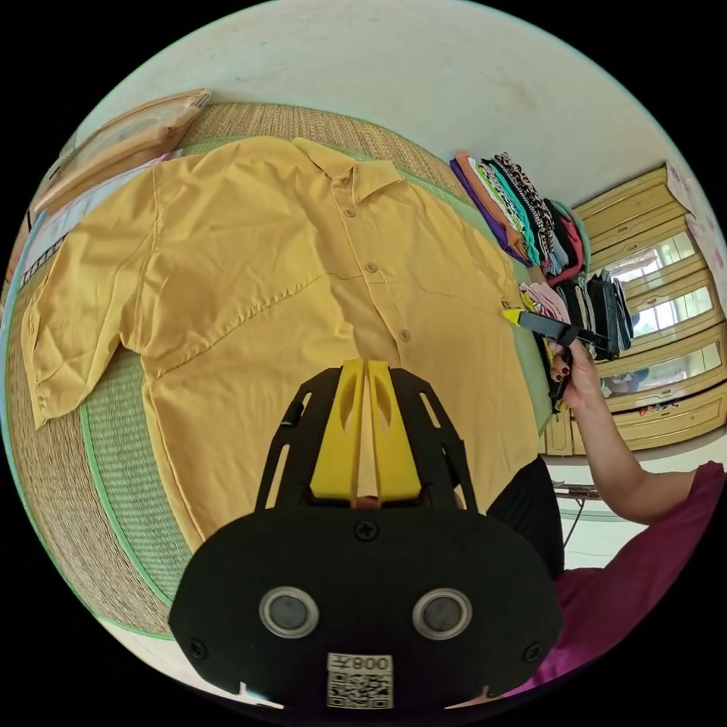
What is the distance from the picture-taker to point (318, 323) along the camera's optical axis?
0.234 m

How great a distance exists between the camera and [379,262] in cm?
29.7

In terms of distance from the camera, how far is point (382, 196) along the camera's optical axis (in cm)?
32.2

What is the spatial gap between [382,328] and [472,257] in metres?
0.363

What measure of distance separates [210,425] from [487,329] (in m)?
0.488

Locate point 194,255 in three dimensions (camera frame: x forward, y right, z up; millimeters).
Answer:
(180, -201, 132)

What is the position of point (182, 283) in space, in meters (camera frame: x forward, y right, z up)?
(0.171, -0.201, 0.093)

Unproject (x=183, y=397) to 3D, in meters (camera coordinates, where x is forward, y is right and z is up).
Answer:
(0.151, -0.166, -0.026)

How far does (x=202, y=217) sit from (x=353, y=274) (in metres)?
0.222

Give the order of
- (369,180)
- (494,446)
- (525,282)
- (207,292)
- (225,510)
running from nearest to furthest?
(225,510), (207,292), (369,180), (494,446), (525,282)

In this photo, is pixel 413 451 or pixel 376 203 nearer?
pixel 413 451

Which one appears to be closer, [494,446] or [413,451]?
[413,451]

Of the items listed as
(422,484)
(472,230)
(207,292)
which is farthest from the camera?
(472,230)

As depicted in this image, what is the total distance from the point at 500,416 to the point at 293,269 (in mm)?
439

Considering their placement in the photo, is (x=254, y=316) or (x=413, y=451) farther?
(x=254, y=316)

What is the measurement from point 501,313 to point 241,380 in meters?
0.526

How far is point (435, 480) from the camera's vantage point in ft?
0.207

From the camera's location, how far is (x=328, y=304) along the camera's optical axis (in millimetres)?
235

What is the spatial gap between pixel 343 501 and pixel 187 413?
0.181m

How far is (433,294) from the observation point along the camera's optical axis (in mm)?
342

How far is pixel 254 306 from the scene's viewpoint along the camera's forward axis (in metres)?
0.203

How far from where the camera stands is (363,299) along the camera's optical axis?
0.270m

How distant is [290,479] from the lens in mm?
63
